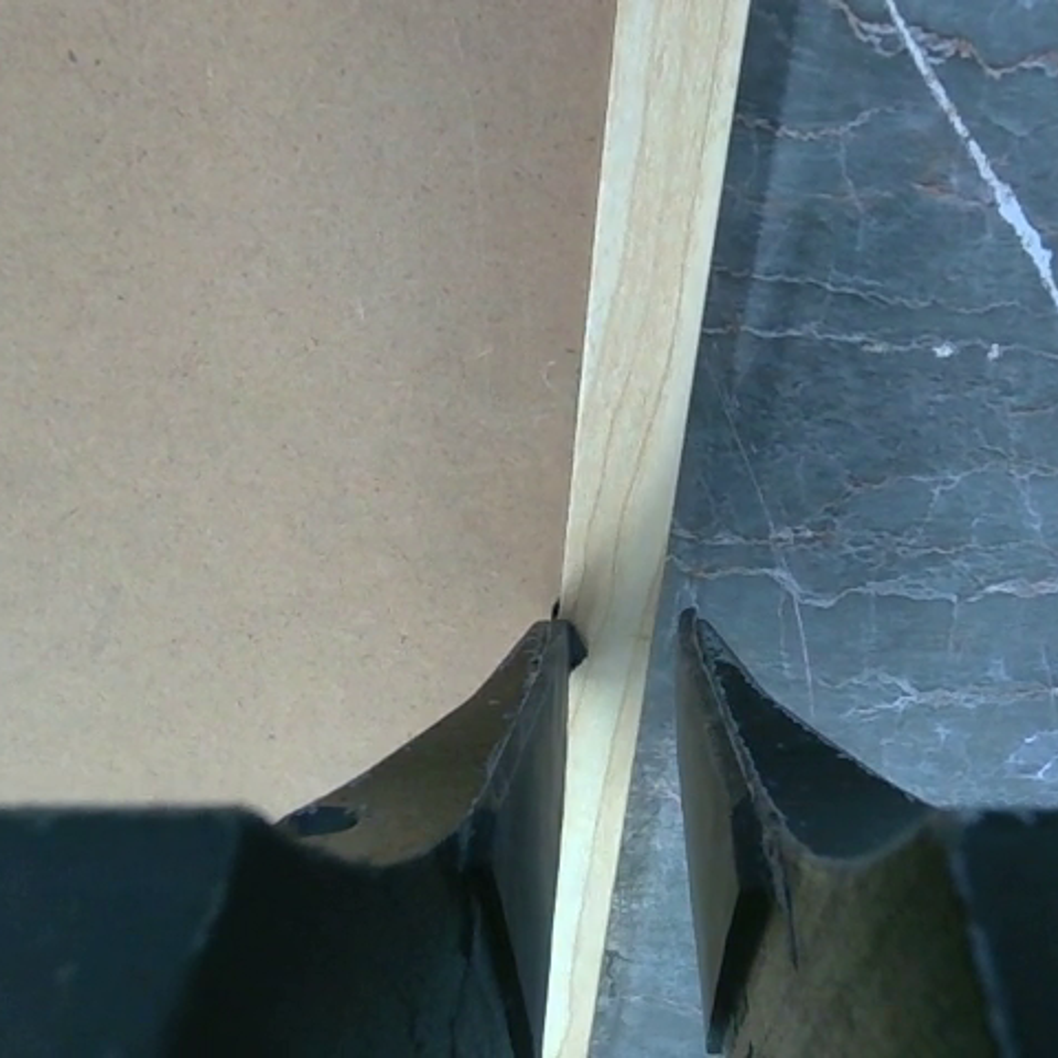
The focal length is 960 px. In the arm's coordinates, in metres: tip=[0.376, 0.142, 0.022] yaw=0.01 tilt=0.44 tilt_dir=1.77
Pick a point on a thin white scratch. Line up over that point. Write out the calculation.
Thin white scratch: at (913, 45)
Spot straight below the gripper: (624, 627)
Gap right in the picture ≈ 0.037 m
Gap up in the picture ≈ 0.083 m
Picture right, in the arm's axes = (cos(yaw), sin(yaw)) = (cos(0.01), sin(0.01)) = (1.000, 0.010)
Picture up, in the arm's axes = (-sin(yaw), cos(yaw)) = (-0.010, 1.000)
Move = gap right * picture right + gap up * picture up = 0.037 * (1.000, 0.010) + 0.083 * (-0.010, 1.000) = (0.036, 0.083) m
New position = tip + move = (0.376, 0.142) + (0.036, 0.083) = (0.412, 0.225) m
Distance to move = sqrt(0.036^2 + 0.083^2) = 0.090 m
Lined up to begin with (within 0.02 m)? 0.090 >= 0.02, so no
